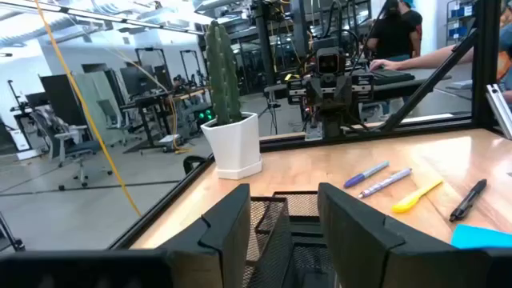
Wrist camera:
Compared with the spot now at the image centre, does the black pen at (x=459, y=213) slip out of the picture later or earlier when the camera turns left?
1. later
2. earlier

2.

From the camera's view, if a tape measure were pulled out from the gripper to reach the black pen at (x=459, y=213), which way would it extend, left or right?
1. right
2. left

1.

Would cropping away the left half of this picture keep the yellow pen at (x=404, y=205) in view?
1. yes
2. no

1.

